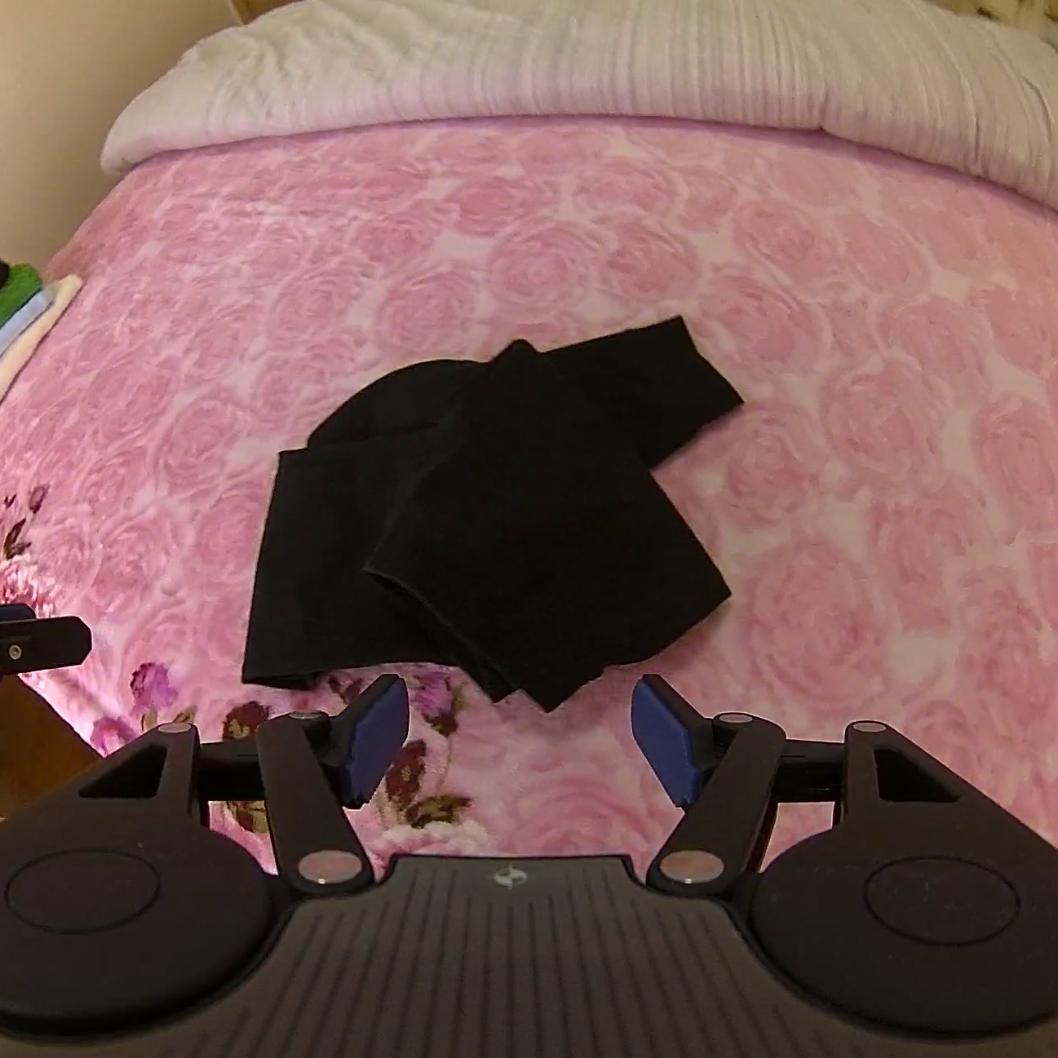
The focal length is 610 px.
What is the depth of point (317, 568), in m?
0.45
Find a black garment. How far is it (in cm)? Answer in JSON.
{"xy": [479, 518], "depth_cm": 37.4}
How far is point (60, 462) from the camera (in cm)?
62.7
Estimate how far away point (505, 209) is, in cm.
62.4
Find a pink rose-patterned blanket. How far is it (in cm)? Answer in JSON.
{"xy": [932, 507], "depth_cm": 39.5}
